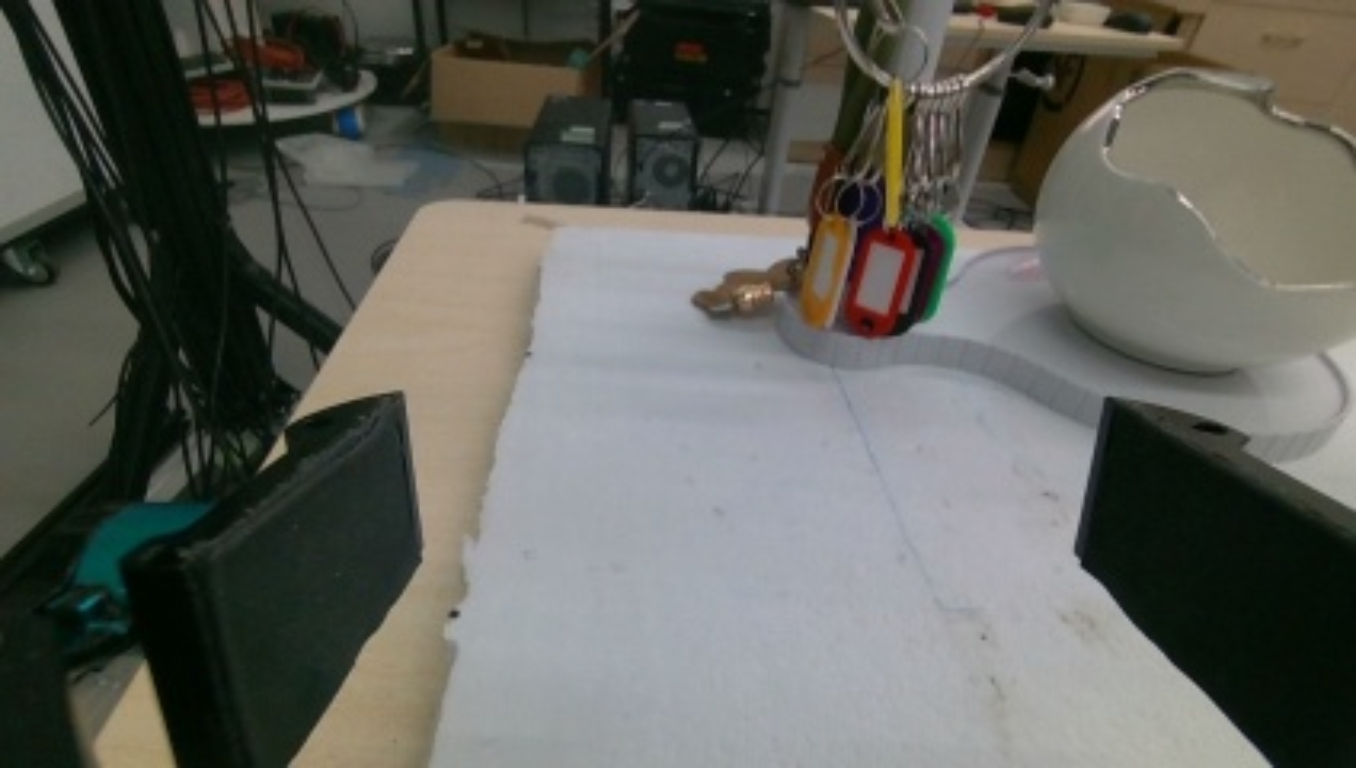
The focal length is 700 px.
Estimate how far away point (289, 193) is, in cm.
200.9
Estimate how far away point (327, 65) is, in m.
2.402
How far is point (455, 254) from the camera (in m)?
0.403
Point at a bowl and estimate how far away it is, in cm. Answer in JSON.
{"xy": [1136, 244], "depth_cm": 26.6}
